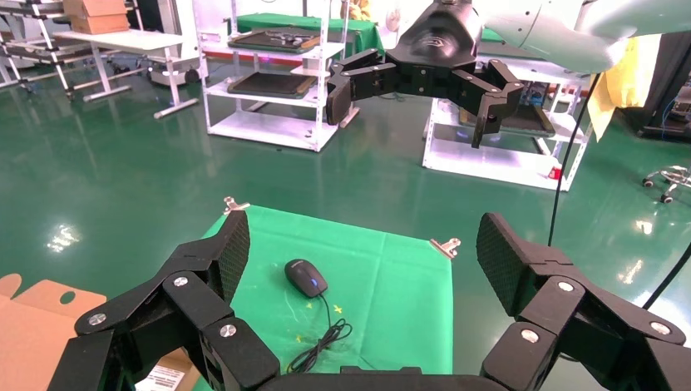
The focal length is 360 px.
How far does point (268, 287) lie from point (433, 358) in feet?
1.133

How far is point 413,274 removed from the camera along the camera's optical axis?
796mm

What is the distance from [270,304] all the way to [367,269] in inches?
8.72

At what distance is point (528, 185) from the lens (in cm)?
232.5

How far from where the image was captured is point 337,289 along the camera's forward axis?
0.748 meters

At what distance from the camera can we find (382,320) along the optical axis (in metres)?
0.687

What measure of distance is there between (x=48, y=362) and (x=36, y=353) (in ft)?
0.119

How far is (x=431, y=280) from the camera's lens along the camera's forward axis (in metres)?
0.782

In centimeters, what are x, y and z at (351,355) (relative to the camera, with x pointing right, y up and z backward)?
(1.0, -27.6, -61.8)

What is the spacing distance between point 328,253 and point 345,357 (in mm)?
267

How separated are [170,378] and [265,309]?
0.194m

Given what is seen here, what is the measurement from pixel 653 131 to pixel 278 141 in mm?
3095

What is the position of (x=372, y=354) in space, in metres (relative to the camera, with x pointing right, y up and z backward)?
(0.046, -0.278, -0.624)

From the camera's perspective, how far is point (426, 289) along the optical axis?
76.0cm

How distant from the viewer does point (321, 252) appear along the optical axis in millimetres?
840

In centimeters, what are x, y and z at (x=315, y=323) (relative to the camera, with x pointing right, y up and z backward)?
(-5.6, -23.9, -67.3)

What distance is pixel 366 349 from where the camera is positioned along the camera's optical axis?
2.074 feet

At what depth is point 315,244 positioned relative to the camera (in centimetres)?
86.1
